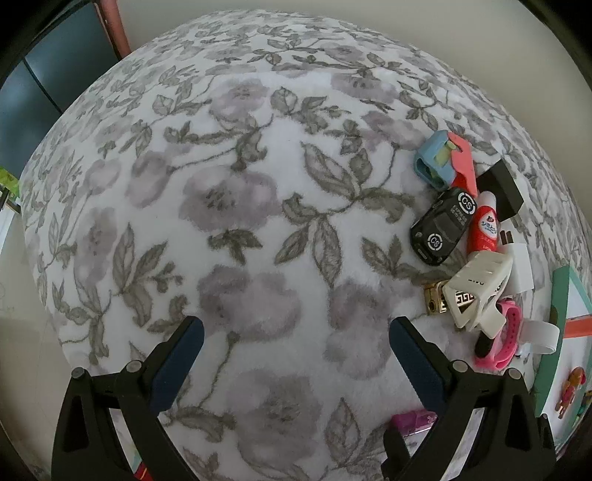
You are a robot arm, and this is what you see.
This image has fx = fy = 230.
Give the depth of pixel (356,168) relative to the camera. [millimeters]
156 millimeters

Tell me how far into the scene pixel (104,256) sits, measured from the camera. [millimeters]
135 millimeters

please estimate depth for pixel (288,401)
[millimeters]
114 millimeters

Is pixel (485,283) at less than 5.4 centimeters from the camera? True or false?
false

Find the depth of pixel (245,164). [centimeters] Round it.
16 centimeters

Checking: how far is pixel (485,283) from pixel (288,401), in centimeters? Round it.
13 centimeters

